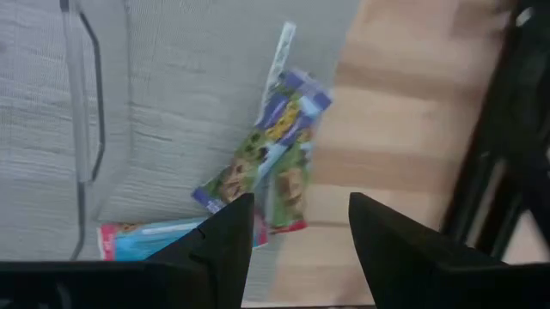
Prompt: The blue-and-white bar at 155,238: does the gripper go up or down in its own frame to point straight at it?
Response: down

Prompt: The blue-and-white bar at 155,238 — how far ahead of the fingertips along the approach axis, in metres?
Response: about 0.108 m

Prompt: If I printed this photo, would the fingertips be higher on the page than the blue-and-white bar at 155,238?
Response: yes

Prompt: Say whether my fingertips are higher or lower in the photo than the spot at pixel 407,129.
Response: lower

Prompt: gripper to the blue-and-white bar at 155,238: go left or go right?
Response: left

